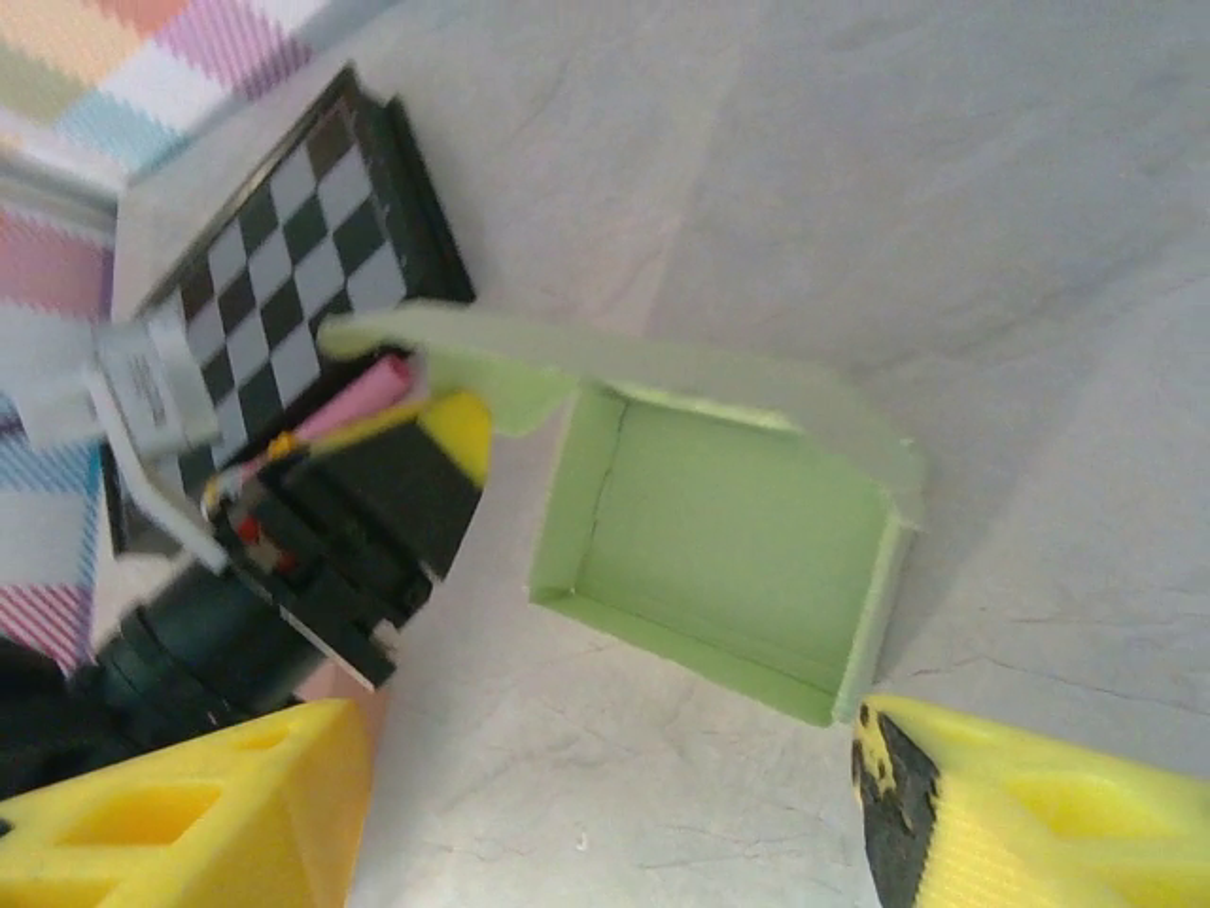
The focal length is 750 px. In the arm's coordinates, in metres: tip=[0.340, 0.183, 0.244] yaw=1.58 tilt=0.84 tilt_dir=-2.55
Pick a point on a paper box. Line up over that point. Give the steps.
Paper box: pixel (732, 509)
Going straight down, the gripper lands at: (921, 651)
Offset right in the picture ~ -0.073 m
Offset up in the picture ~ 0.062 m
Picture right, in the arm's axes = (cos(yaw), sin(yaw)) = (cos(1.58), sin(1.58)) = (-0.009, 1.000)
Picture up, in the arm's axes = (-sin(yaw), cos(yaw)) = (-1.000, -0.009)
Move = offset right * picture right + offset up * picture up = -0.073 * (-0.009, 1.000) + 0.062 * (-1.000, -0.009) = (-0.061, -0.074) m
Goal = tip + move = (0.340, 0.183) + (-0.061, -0.074) = (0.279, 0.109) m
Length of the move = sqrt((-0.061)**2 + (-0.074)**2) = 0.096 m
Lined up before the move (within 0.02 m)? 0.096 >= 0.02, so no
